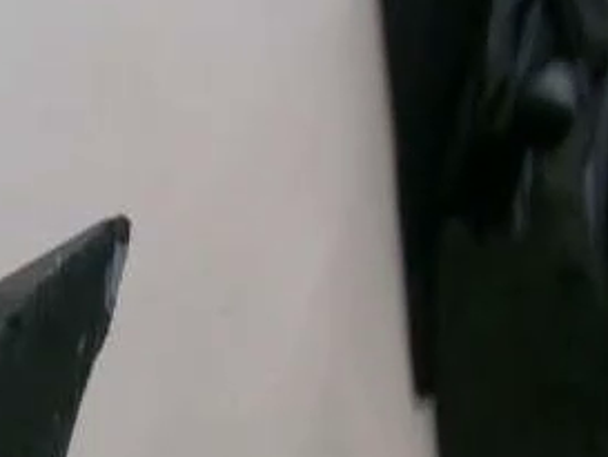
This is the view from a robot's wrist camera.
Q: Say which is nearer to the lens: the surface at column 21, row 83 or the surface at column 330, row 384.
A: the surface at column 21, row 83
Q: From the camera, how far is the surface at column 415, row 302 (m)?
A: ~0.470 m
Q: Depth reading at the surface at column 580, row 429 (m)?
A: ~0.470 m
Q: If you measured straight from the surface at column 330, row 384 to the surface at column 21, row 83 with a ruler, what would you get (m)?
A: ~0.236 m
